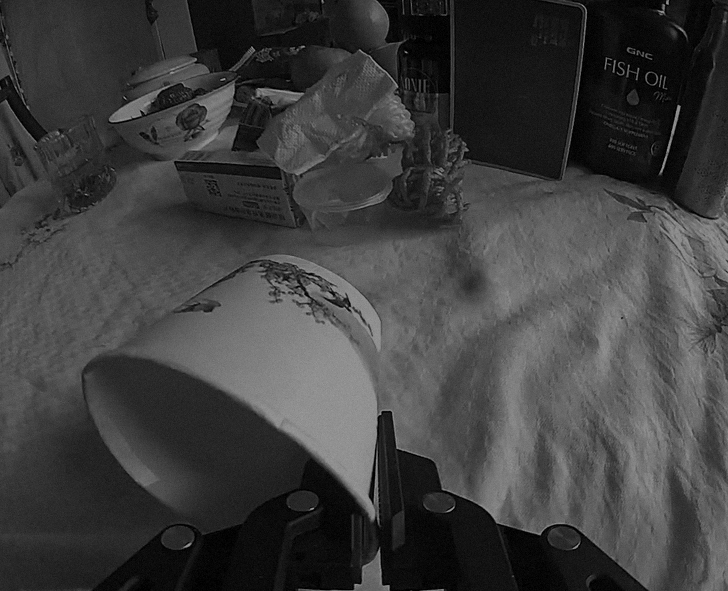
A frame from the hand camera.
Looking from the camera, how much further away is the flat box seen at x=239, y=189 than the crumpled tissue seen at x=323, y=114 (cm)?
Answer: By about 3 cm.
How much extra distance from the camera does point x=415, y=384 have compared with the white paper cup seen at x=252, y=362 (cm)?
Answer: It's 8 cm deeper.
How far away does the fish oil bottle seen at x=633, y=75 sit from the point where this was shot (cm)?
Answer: I'd estimate 22 cm.
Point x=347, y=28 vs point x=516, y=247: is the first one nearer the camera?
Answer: No
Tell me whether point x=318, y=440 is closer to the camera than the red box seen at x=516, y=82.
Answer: Yes
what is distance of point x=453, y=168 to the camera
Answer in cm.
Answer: The camera is 23 cm from point x=453, y=168.
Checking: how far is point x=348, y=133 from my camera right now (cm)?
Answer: Around 21 cm.
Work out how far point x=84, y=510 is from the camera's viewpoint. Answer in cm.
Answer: Roughly 12 cm from the viewpoint.
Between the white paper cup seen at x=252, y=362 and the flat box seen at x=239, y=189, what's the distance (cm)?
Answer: I'd say 19 cm.
